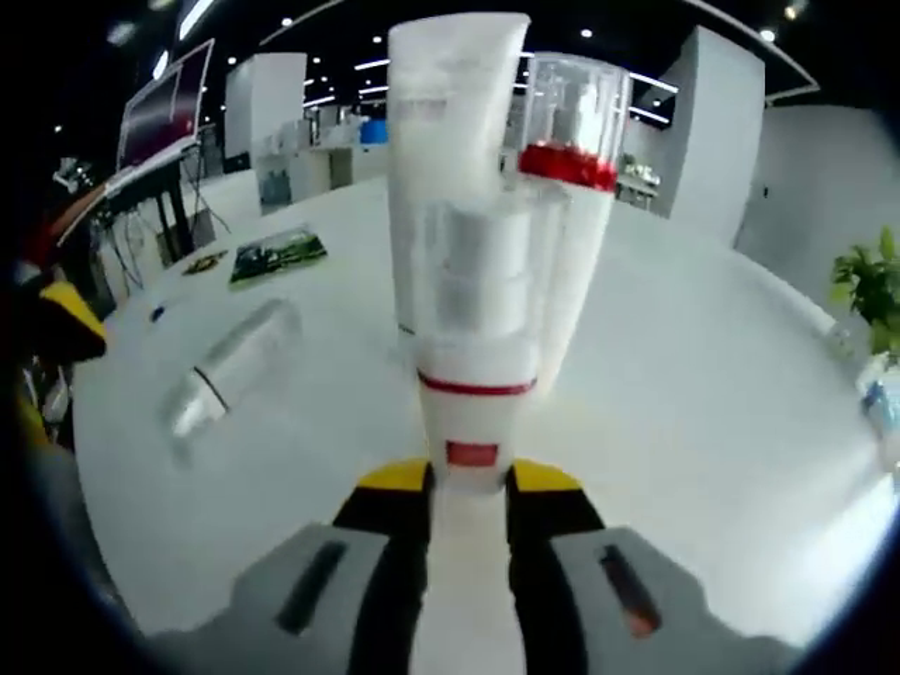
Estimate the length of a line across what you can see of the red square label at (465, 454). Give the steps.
True span ≈ 1.5 cm
Opposite edges: (447, 454), (497, 454)
Span in the image = 497 − 447 = 50 px
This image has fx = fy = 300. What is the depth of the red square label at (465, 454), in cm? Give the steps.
Distance = focal length × true span / span in the image = 300 × 1.5 / 50 = 9.0 cm
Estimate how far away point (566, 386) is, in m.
0.180
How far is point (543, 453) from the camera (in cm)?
14.1
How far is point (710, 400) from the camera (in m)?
0.173
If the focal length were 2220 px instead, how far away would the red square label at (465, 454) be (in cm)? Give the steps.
Distance = focal length × true span / span in the image = 2220 × 1.5 / 50 = 66.6 cm
